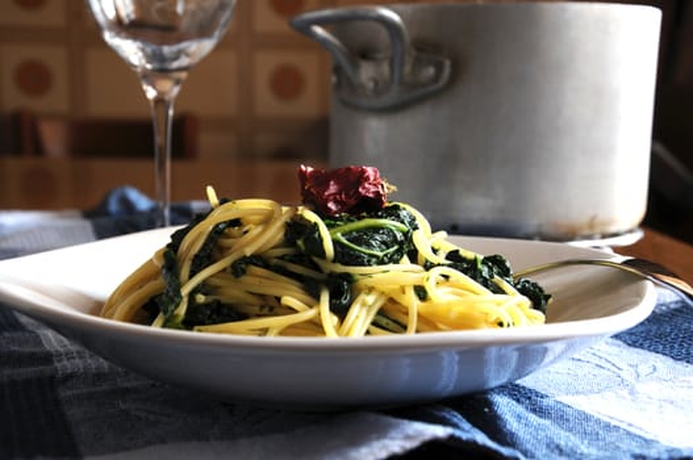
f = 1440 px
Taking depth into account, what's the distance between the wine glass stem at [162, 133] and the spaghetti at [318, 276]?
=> Estimated: 27.5 cm.
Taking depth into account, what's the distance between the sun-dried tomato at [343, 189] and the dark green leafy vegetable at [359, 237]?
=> Estimated: 2.3 cm.
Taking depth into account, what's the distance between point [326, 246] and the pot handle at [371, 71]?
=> Estimated: 25.5 cm.
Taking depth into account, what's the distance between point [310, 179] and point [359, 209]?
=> Estimated: 2.3 cm.
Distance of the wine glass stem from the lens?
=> It's about 79.7 cm away.
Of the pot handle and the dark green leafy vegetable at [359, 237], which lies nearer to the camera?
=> Should be the dark green leafy vegetable.
